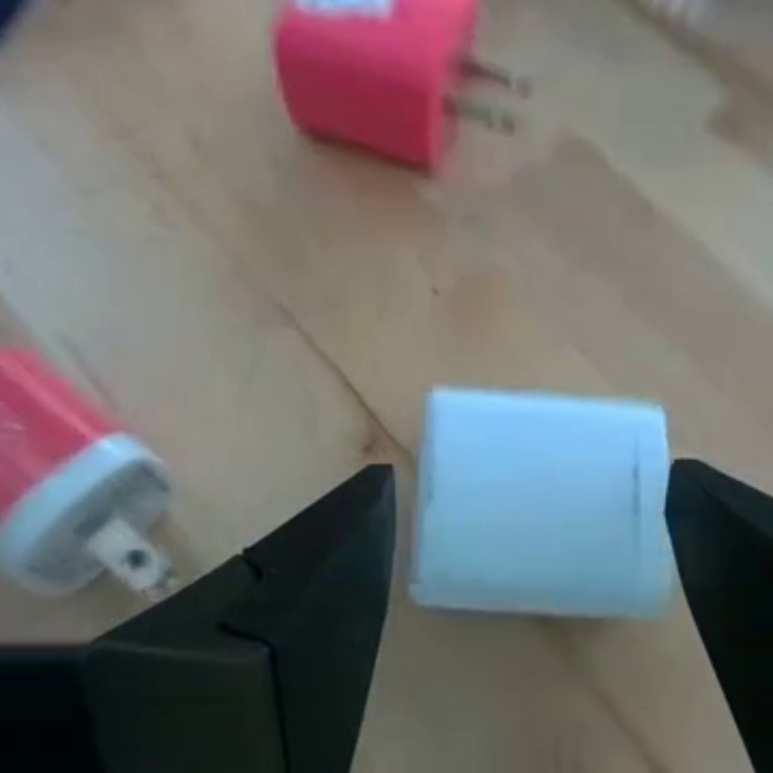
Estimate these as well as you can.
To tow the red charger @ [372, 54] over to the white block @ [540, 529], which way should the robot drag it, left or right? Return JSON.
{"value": "right"}

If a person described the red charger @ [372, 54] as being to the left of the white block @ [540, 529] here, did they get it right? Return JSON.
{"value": "yes"}

